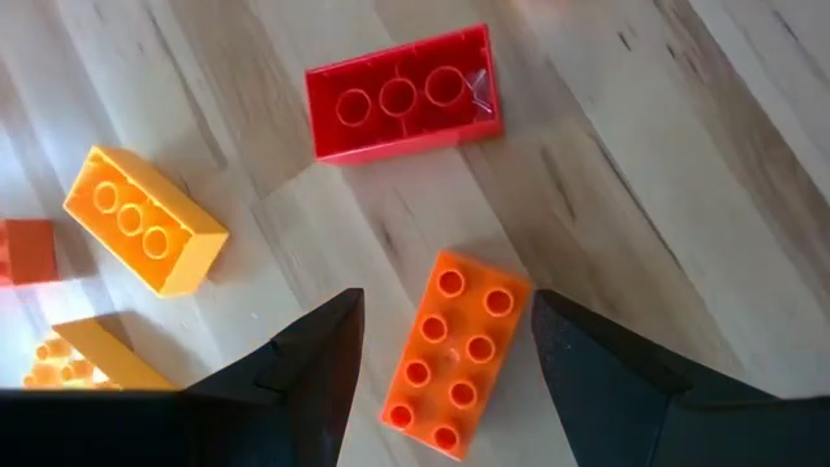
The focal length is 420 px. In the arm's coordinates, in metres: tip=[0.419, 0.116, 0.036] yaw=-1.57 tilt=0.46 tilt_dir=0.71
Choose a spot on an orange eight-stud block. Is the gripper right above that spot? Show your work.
Orange eight-stud block: at (453, 350)
Spot straight below the gripper: (474, 297)
Gap right in the image ≈ -0.006 m
Gap up in the image ≈ -0.017 m
Image right, in the arm's axes = (cos(yaw), sin(yaw)) = (cos(-1.57), sin(-1.57)) = (0.001, -1.000)
Image up, in the arm's axes = (-sin(yaw), cos(yaw)) = (1.000, 0.001)
Move = gap right · image right + gap up · image up = -0.006 · (0.001, -1.000) + (-0.017) · (1.000, 0.001) = (-0.017, 0.006) m
Goal = tip + move = (0.419, 0.116) + (-0.017, 0.006) = (0.402, 0.122) m
Distance to move = √((-0.017)² + 0.006²) = 0.018 m
Lined up (within 0.02 m)? 0.018 < 0.02, so yes
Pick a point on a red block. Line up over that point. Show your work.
Red block: at (403, 95)
Spot straight below the gripper: (474, 297)
Gap right in the image ≈ -0.023 m
Gap up in the image ≈ 0.066 m
Image right, in the arm's axes = (cos(yaw), sin(yaw)) = (cos(-1.57), sin(-1.57)) = (0.001, -1.000)
Image up, in the arm's axes = (-sin(yaw), cos(yaw)) = (1.000, 0.001)
Move = gap right · image right + gap up · image up = -0.023 · (0.001, -1.000) + 0.066 · (1.000, 0.001) = (0.066, 0.023) m
Goal = tip + move = (0.419, 0.116) + (0.066, 0.023) = (0.485, 0.139) m
Distance to move = √(0.066² + 0.023²) = 0.070 m
Lined up to begin with (within 0.02 m)? 0.070 ≥ 0.02, so no
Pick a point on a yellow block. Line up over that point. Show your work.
Yellow block: at (143, 217)
Spot straight below the gripper: (474, 297)
Gap right in the image ≈ -0.132 m
Gap up in the image ≈ 0.027 m
Image right, in the arm's axes = (cos(yaw), sin(yaw)) = (cos(-1.57), sin(-1.57)) = (0.001, -1.000)
Image up, in the arm's axes = (-sin(yaw), cos(yaw)) = (1.000, 0.001)
Move = gap right · image right + gap up · image up = -0.132 · (0.001, -1.000) + 0.027 · (1.000, 0.001) = (0.027, 0.132) m
Goal = tip + move = (0.419, 0.116) + (0.027, 0.132) = (0.446, 0.248) m
Distance to move = √(0.027² + 0.132²) = 0.135 m
Lined up to begin with (within 0.02 m)? 0.135 ≥ 0.02, so no
